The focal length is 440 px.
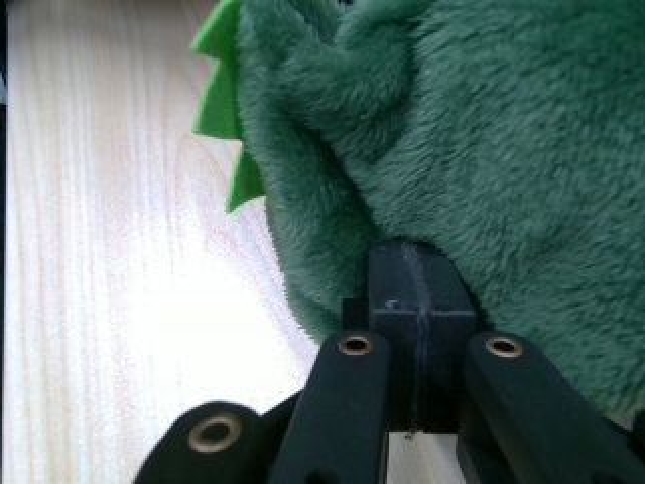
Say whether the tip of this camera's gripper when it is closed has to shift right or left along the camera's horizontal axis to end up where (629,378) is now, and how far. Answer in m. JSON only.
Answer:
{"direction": "right", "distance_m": 0.035}

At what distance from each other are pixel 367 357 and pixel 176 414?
0.077 m

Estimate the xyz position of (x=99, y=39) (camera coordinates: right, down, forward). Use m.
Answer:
(-0.097, -0.089, 0.200)

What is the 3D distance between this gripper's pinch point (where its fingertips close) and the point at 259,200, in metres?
0.056

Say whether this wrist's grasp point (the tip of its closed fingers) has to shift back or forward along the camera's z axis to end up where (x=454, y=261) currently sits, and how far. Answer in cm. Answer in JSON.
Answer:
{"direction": "back", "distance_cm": 2.4}

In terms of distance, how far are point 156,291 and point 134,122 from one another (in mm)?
73

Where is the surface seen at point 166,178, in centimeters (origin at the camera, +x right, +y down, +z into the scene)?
(-5.4, -2.2, 15.7)

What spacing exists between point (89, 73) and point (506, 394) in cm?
20.3

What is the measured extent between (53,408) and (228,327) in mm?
54

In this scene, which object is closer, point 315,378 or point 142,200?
point 315,378

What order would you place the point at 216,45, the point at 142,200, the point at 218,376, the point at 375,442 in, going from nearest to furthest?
the point at 375,442 < the point at 216,45 < the point at 218,376 < the point at 142,200

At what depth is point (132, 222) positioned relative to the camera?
0.498 feet

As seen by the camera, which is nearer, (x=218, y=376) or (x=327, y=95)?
(x=327, y=95)

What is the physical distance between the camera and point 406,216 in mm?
90

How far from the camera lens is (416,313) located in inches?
2.85

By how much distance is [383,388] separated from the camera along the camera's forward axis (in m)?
0.060

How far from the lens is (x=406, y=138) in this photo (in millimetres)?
99

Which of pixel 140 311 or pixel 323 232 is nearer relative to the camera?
pixel 323 232

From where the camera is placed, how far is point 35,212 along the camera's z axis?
0.535 feet

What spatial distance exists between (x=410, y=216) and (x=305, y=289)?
0.027m

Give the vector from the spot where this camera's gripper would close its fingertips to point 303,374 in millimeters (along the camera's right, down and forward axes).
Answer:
(-23, 27, 7)

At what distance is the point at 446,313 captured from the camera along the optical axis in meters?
0.072

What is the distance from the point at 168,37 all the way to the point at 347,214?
14.5 centimetres

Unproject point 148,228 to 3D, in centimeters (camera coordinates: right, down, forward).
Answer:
(-5.7, -0.4, 14.9)

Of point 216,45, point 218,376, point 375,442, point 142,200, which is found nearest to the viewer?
point 375,442

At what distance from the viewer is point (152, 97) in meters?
0.177

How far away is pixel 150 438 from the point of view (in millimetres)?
120
